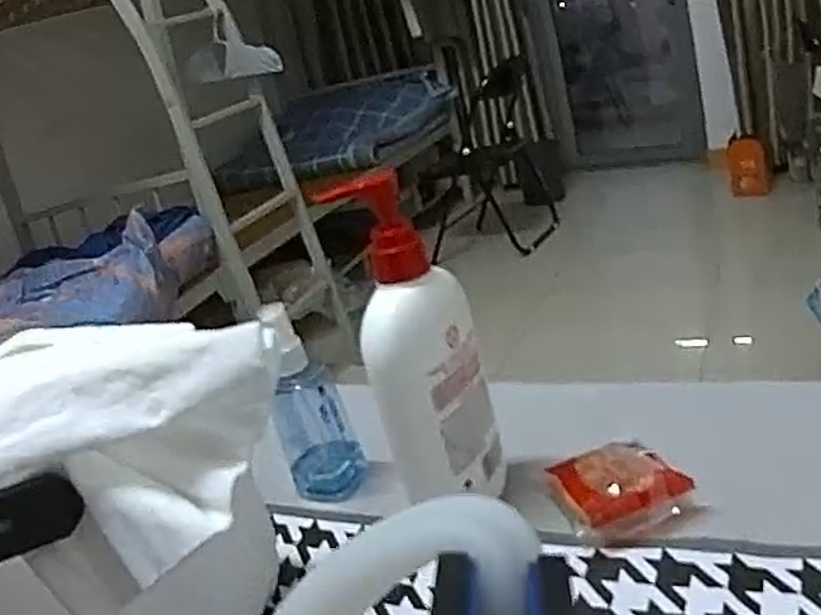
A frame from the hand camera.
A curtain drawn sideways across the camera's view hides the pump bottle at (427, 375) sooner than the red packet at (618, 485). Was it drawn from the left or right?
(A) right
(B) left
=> (B) left
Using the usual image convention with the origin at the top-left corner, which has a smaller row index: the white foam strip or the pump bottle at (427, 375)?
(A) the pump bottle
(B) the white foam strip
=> (A) the pump bottle
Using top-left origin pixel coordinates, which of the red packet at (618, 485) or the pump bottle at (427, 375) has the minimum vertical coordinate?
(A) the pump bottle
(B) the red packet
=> (A) the pump bottle
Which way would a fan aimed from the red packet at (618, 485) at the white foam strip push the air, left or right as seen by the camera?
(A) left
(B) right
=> (A) left
